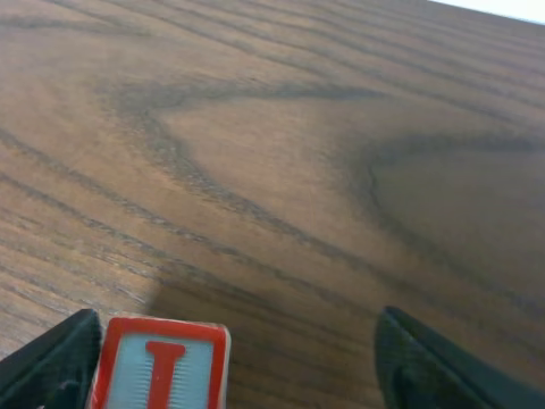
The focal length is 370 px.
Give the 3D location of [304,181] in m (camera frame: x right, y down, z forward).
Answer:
(0.012, -0.009, 0.140)

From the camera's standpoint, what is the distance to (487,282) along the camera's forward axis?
0.131m

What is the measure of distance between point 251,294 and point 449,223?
75 mm

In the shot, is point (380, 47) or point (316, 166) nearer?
point (316, 166)

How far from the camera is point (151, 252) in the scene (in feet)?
0.407

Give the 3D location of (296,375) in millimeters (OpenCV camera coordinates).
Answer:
(7, 52, 114)

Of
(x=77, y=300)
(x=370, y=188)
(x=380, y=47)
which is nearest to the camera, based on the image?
(x=77, y=300)

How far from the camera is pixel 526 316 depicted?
0.128 m

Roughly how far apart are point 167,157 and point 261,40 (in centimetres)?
7.2

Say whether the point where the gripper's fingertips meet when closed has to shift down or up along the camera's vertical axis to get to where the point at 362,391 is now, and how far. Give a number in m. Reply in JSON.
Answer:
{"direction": "down", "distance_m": 0.022}

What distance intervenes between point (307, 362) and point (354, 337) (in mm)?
17

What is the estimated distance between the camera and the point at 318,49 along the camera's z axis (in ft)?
0.546

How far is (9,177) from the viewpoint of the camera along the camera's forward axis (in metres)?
0.130

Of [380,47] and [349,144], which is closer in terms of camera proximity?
[349,144]

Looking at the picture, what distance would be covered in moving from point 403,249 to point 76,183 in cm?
12.1

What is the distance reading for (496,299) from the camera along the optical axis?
0.129 meters

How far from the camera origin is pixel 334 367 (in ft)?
0.380

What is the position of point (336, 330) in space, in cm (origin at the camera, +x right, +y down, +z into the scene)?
(2.0, 4.0, 12.0)

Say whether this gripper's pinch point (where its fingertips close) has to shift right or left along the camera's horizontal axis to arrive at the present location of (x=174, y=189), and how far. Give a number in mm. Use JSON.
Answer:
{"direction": "left", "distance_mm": 26}

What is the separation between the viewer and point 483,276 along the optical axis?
132 millimetres

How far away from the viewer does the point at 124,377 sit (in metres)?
0.081

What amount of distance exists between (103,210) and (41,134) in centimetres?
4.5

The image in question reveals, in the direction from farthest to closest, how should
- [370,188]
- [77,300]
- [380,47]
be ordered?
[380,47] > [370,188] > [77,300]

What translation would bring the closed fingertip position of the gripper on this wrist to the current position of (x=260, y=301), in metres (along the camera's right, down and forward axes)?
(0.006, -0.003, 0.027)

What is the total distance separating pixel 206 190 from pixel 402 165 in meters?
0.075

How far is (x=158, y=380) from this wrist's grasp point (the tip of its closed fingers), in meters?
0.021

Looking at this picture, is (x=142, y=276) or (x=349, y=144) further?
(x=349, y=144)
